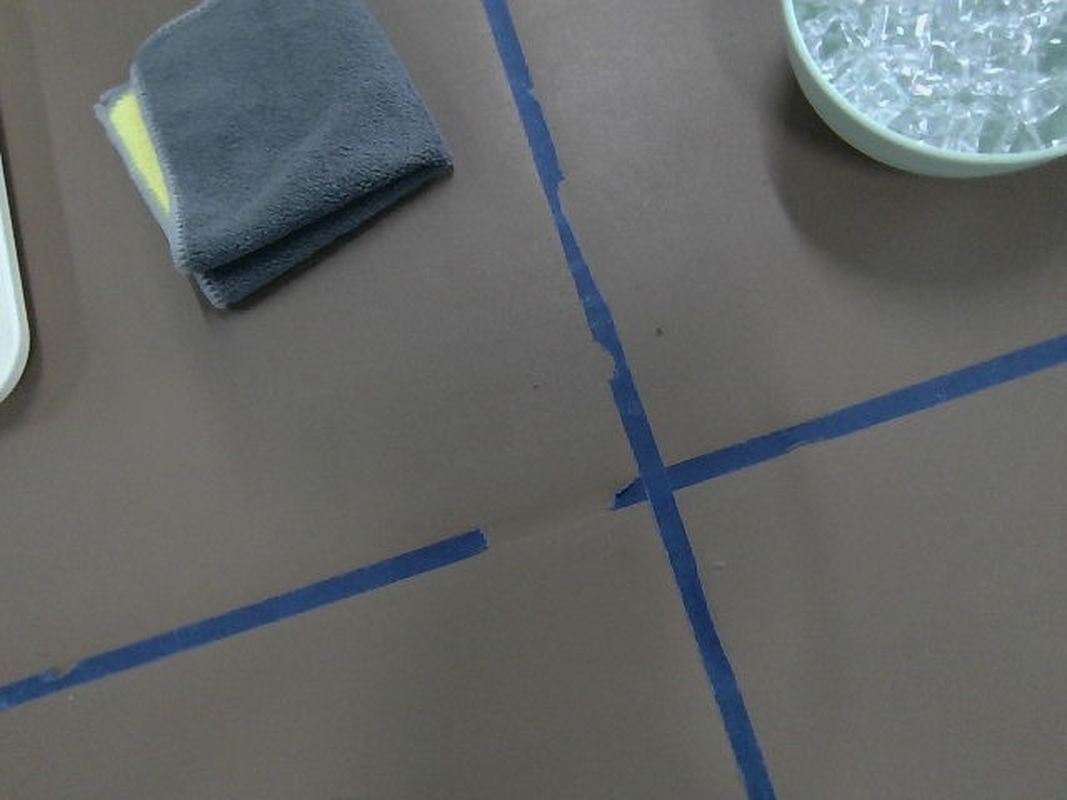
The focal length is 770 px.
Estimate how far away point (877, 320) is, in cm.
30.1
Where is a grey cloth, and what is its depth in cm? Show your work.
Position in the image: (290, 124)
Endpoints: (168, 183), (393, 48)
Apparent size = √((393 - 168)² + (183 - 48)²) = 262 px
Physical size ≈ 11.3 cm
Depth = focal length × physical size / apparent size = 770 × 11.3 / 262 = 33.2 cm
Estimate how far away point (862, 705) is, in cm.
28.5
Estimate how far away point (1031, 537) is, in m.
0.284
